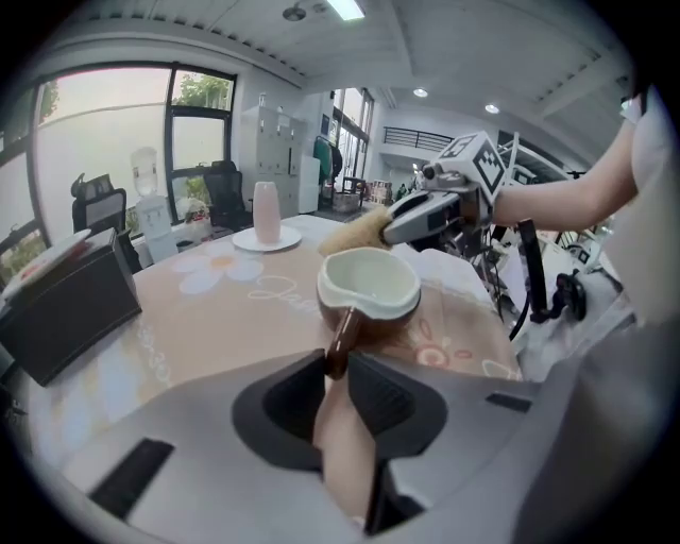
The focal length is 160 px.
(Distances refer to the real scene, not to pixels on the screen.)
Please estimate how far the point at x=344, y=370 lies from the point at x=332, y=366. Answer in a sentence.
Measured in 3D, the distance from the point at x=344, y=370 to the point at x=332, y=366 is 0.4 inches.
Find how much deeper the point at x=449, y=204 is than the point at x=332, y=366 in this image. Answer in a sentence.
The difference in camera distance, the point at x=449, y=204 minus the point at x=332, y=366, is 1.8 inches.
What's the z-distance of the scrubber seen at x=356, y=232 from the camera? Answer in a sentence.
From the lens, the scrubber seen at x=356, y=232 is about 7.2 inches away.
